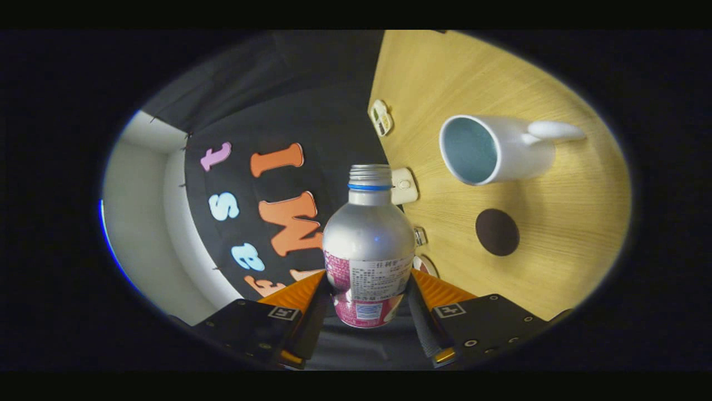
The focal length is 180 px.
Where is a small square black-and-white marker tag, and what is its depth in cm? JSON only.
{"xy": [449, 309], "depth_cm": 7.0}
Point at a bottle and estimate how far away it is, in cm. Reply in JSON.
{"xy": [369, 245], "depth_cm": 9.9}
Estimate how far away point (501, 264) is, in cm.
25.0
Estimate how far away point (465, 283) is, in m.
0.384
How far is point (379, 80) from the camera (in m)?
0.433
